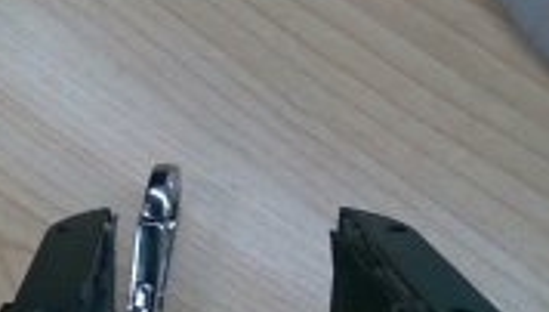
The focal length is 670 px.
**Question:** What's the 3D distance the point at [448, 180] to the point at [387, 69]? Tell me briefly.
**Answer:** About 3.4 centimetres, straight-line.

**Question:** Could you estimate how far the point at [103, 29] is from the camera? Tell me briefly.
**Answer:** Approximately 18.2 centimetres.

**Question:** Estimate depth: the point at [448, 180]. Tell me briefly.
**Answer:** 17.3 centimetres or so.

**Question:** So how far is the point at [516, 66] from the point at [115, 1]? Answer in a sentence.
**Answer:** It's about 10.8 centimetres.

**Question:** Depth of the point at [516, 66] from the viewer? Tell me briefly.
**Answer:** 18.9 centimetres.

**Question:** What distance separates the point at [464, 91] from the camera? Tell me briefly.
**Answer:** 18.4 centimetres or so.

